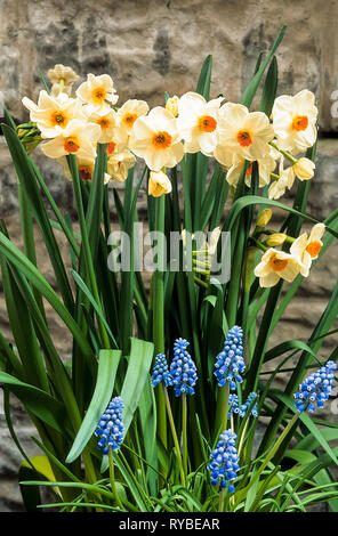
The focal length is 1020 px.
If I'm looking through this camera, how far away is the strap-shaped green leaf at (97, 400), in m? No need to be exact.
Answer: 0.78 m.
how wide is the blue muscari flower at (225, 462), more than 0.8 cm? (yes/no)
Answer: Yes.
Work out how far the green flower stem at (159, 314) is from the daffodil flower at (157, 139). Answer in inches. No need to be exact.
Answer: 6 in.
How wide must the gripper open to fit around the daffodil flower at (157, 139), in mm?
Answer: 46 mm.
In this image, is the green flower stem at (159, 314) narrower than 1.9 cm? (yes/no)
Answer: Yes.
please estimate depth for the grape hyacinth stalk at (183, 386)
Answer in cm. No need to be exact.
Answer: 83 cm.
